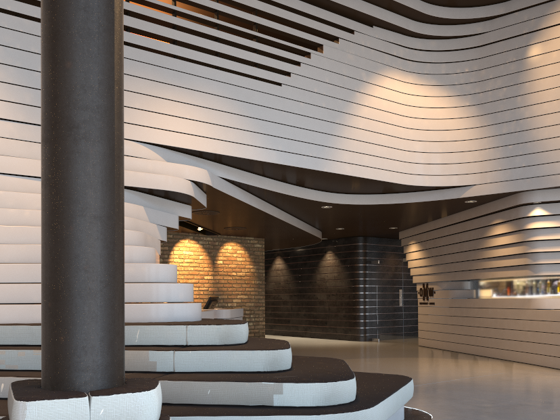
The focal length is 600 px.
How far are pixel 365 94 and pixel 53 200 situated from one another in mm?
7167

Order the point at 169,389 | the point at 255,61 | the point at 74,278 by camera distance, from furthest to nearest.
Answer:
1. the point at 255,61
2. the point at 169,389
3. the point at 74,278

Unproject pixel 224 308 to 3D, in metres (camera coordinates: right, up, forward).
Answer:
(-1.14, -2.00, 11.98)

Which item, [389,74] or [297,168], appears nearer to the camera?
[297,168]

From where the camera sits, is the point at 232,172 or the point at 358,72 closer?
the point at 232,172

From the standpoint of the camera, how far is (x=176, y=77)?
7.18 meters

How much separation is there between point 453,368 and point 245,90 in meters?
5.27

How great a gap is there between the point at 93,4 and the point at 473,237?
9.54 m

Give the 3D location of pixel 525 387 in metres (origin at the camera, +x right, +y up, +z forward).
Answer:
(2.99, -2.16, 7.18)

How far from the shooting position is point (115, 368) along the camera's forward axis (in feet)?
8.56

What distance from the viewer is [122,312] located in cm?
270

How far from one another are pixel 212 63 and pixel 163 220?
203 cm

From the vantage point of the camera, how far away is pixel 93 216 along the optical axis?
2627mm

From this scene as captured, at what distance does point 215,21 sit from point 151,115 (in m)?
1.58

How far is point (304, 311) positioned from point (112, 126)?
14.4 metres

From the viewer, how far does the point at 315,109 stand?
8534 mm

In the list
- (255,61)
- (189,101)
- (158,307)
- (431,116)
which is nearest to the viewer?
(158,307)

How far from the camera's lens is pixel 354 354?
11627 millimetres

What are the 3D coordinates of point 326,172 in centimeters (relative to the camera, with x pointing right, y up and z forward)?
(65, 51, 863)

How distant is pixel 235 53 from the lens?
7.77 meters

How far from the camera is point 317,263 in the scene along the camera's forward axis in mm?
16510

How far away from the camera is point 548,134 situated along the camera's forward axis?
911cm

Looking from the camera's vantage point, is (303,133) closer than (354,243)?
Yes
